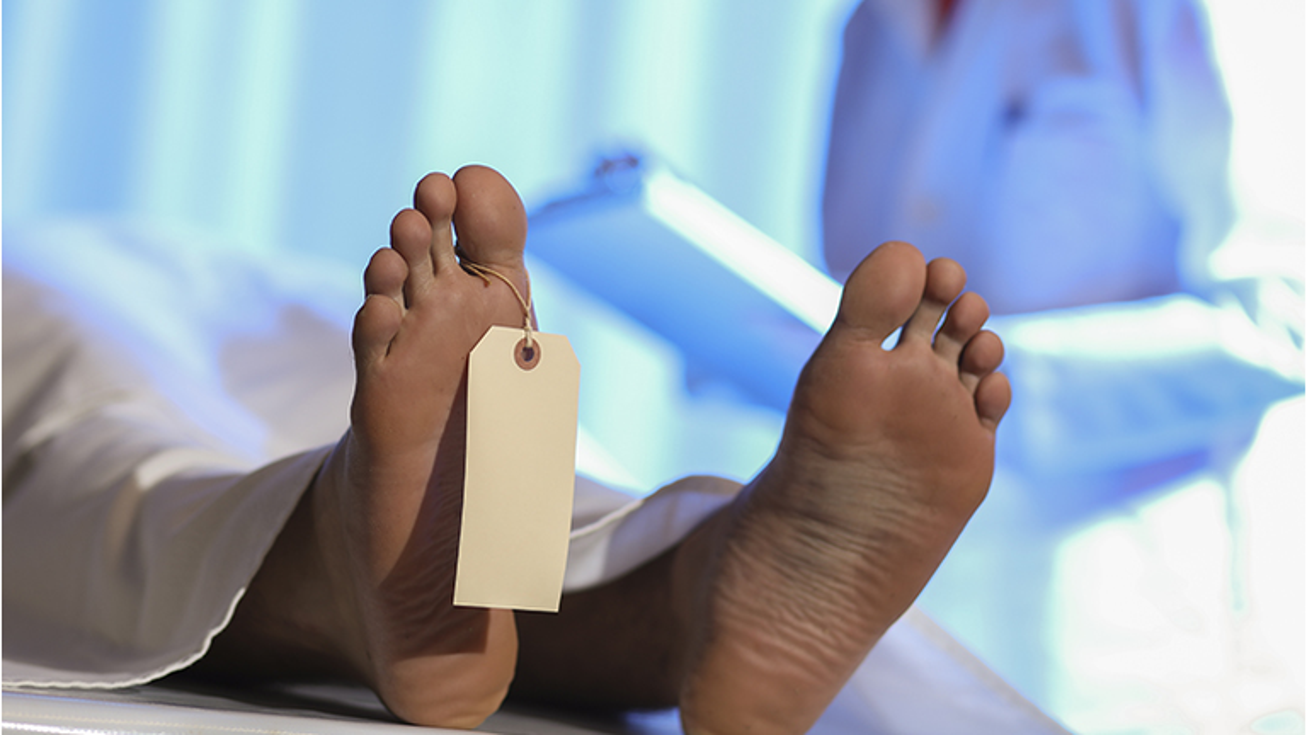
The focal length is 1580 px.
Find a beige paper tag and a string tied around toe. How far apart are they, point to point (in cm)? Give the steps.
Beige paper tag: pixel (516, 470), depth ≈ 67.4 cm
String tied around toe: pixel (509, 283), depth ≈ 69.5 cm
Offset in the image plane ≈ 8.1 cm
Depth offset = 69.5 − 67.4 = 2.1 cm
Distance = √(offset in the image plane² + depth offset²) = √(8.1² + 2.1²) = 8.4 cm
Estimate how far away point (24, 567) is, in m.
0.825
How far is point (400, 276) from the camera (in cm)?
66.9
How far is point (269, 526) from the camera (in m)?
0.730
